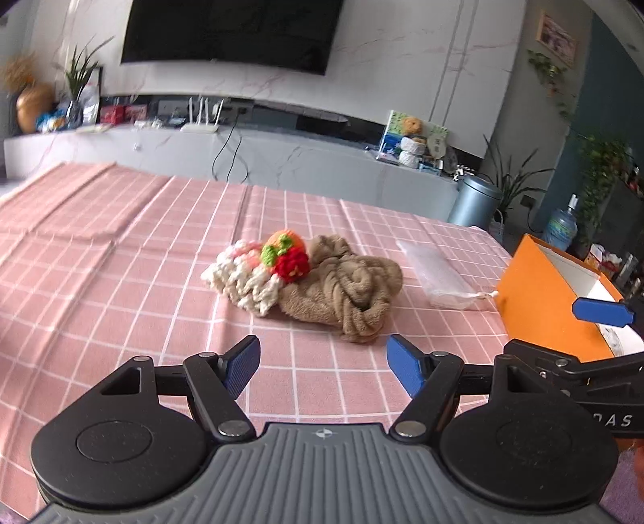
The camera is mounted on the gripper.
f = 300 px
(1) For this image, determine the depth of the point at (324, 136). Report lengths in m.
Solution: Estimated at 1.69 meters.
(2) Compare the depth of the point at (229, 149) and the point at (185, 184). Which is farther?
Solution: The farther one is the point at (229, 149).
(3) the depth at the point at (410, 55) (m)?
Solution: 1.40 meters or so.
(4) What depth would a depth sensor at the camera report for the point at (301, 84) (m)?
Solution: It's roughly 1.49 meters from the lens.
